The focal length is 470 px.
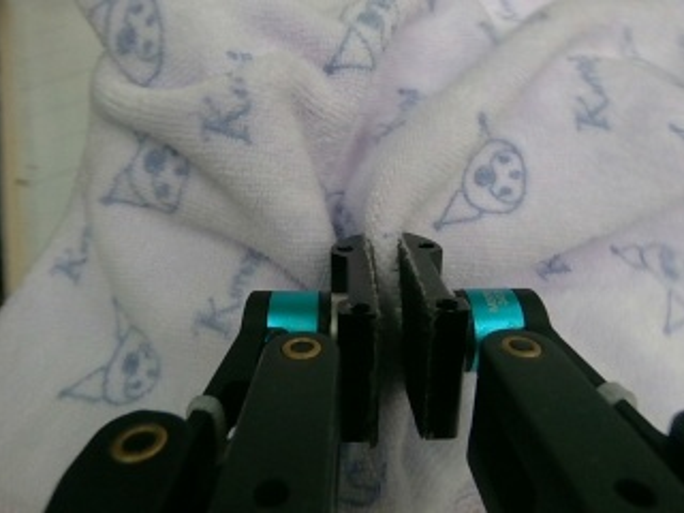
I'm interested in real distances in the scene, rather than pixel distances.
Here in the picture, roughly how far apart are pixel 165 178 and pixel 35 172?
7.9cm

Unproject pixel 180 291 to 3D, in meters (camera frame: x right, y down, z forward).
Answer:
(-0.041, 0.009, 0.118)

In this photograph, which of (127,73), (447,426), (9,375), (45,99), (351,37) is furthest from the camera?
(45,99)

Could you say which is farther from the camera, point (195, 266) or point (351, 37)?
point (351, 37)

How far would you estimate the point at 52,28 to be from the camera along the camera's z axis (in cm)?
22.1

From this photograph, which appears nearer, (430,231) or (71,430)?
(71,430)

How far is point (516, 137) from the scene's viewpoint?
0.158 metres

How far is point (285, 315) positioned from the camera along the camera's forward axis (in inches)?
3.34

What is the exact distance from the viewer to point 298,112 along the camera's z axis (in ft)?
0.448

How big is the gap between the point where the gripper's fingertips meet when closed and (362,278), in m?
0.023

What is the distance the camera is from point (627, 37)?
19.0cm

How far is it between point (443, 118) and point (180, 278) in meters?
0.094

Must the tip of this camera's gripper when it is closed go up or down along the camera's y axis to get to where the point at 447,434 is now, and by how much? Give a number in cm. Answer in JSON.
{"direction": "down", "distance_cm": 2.6}

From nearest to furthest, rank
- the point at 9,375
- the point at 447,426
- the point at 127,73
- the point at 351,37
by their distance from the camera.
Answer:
the point at 447,426 → the point at 9,375 → the point at 127,73 → the point at 351,37

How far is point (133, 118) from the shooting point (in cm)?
12.8

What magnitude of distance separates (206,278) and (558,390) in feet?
0.292

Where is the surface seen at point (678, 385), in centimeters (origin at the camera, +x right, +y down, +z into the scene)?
(9.0, 3.5, 12.6)

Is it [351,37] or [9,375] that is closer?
[9,375]

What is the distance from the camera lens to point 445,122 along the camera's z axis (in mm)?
147

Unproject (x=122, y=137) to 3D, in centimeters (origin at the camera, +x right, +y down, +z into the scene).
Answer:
(-6.5, -3.5, 13.7)

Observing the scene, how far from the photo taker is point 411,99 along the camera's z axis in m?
0.166

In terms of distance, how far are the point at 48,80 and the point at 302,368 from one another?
8.11 inches

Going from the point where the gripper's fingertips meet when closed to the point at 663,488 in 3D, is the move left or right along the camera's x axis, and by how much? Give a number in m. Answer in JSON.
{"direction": "right", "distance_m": 0.026}

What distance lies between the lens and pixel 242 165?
0.118 metres

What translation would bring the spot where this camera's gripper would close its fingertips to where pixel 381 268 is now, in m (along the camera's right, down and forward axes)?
(0.003, -0.003, 0.006)

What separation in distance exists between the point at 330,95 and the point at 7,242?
0.121 meters

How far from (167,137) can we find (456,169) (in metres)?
0.085
